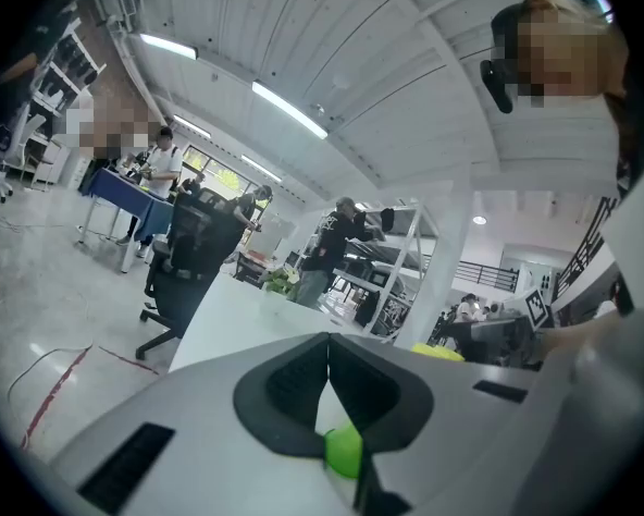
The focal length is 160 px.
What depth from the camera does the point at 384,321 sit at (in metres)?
1.49

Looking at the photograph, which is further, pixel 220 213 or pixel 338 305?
pixel 338 305

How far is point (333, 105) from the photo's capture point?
1.71 metres

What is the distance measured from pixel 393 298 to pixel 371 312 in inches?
10.74

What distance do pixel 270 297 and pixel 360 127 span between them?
2.53m

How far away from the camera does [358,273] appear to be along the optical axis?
1871 millimetres

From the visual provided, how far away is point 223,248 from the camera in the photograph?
3.909ft

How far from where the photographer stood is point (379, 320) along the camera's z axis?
57.77 inches

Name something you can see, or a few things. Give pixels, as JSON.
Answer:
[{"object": "green cup", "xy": [344, 451]}]

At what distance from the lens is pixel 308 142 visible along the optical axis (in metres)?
2.67

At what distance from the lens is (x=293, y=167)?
3807mm

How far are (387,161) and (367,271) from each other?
1.87 metres

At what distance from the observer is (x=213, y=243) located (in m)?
1.11

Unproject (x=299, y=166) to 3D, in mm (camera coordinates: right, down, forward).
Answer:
(-548, -2228, 3651)

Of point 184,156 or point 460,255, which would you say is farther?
point 184,156

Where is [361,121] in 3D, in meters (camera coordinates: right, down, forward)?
(0.528, -1.846, 1.797)

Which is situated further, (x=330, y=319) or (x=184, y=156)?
(x=184, y=156)

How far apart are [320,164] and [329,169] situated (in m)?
0.21
